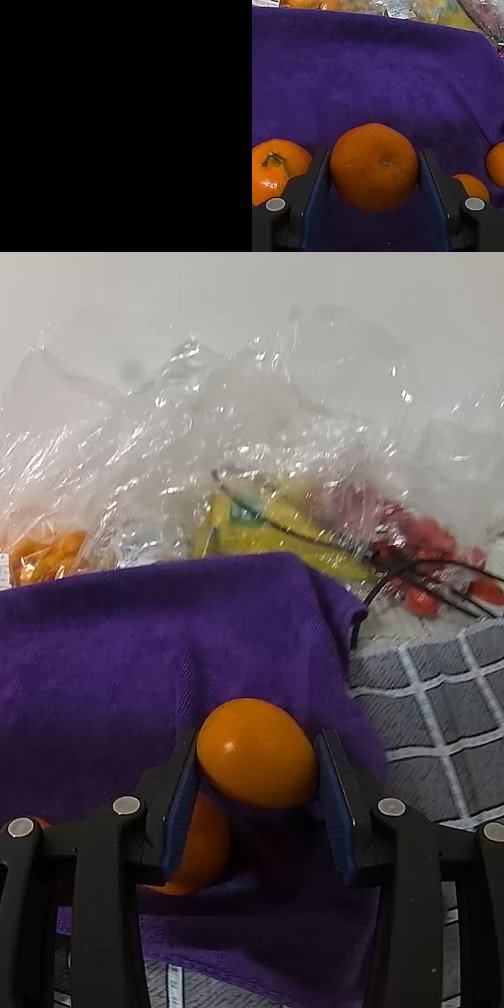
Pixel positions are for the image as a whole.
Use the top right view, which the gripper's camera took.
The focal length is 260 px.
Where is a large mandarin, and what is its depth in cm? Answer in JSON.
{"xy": [374, 166], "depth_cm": 9.9}
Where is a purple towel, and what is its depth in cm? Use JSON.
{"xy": [315, 83], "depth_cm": 21.3}
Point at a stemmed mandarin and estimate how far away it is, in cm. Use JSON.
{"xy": [273, 170], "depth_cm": 11.8}
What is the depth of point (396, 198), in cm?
10.1
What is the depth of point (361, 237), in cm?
14.0
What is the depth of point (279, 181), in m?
0.12
